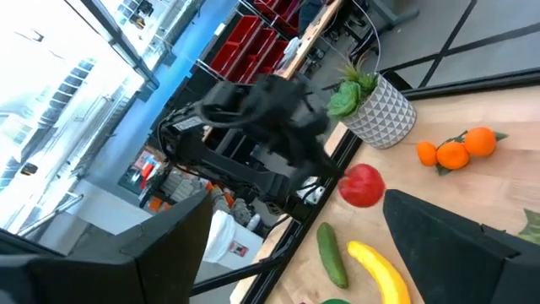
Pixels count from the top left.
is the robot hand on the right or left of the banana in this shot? left
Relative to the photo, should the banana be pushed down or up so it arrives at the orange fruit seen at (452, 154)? up
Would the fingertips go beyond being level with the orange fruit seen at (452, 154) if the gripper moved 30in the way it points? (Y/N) Y
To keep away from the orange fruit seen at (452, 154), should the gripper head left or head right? left
